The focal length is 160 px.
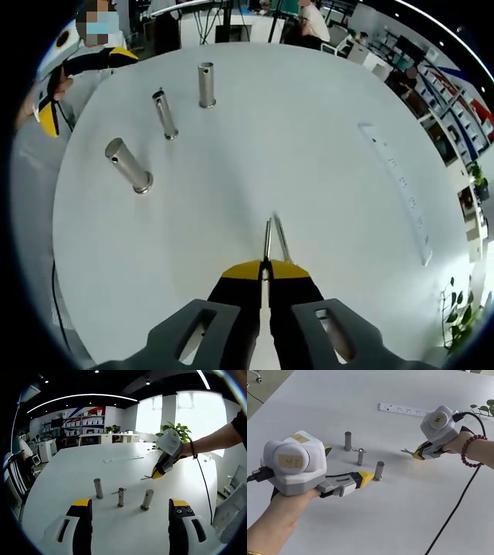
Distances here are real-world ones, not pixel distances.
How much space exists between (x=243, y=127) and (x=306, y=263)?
0.172 meters

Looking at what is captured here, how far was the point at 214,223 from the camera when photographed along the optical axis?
5.69 inches

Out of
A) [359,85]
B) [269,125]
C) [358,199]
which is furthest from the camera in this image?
[359,85]

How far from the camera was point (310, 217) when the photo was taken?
0.160 meters

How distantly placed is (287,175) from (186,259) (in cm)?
13.3

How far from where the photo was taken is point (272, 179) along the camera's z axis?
172 millimetres

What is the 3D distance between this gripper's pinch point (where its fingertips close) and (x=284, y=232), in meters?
0.038

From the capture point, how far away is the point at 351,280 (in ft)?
0.445

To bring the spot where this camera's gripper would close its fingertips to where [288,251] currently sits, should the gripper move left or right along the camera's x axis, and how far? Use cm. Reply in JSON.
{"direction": "right", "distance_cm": 2.6}

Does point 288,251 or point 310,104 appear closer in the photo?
point 288,251

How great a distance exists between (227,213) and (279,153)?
0.301 feet

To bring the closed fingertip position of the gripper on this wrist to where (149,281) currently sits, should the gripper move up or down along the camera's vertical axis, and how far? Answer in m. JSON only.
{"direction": "down", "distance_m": 0.025}

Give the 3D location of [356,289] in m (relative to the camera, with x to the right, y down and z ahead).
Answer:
(0.111, 0.113, 0.131)

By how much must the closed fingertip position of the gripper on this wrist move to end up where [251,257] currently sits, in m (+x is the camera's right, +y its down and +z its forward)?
(-0.008, 0.000, 0.011)

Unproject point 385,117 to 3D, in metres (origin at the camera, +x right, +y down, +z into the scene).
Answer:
(0.347, -0.193, 0.307)

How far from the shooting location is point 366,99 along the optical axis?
1.057 ft

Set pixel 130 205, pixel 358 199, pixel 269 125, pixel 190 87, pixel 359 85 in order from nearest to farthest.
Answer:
pixel 130 205 → pixel 358 199 → pixel 269 125 → pixel 190 87 → pixel 359 85

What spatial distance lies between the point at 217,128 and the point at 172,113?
3.10 inches

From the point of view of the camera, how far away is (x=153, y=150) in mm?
166

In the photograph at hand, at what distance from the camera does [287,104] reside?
234 millimetres

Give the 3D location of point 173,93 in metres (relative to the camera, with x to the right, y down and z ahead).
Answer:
(-0.141, -0.160, 0.216)

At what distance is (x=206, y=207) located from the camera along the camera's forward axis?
150 mm

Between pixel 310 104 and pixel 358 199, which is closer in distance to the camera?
pixel 358 199

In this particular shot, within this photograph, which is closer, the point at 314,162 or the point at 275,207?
the point at 275,207

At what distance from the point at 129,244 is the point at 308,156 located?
227mm

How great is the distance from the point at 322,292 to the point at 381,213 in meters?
0.134

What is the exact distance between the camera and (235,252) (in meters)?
0.136
